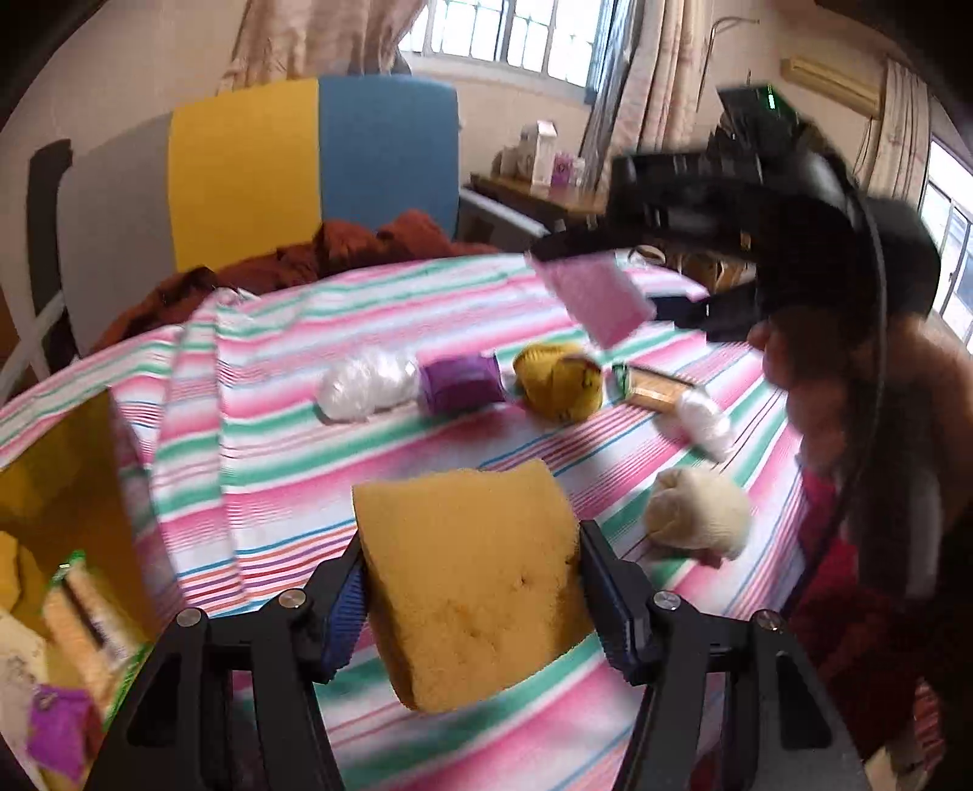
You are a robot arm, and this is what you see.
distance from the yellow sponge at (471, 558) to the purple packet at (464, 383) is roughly 17.8 cm
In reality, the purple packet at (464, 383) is 4.1 cm wide.
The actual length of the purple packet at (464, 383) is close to 5.8 cm.
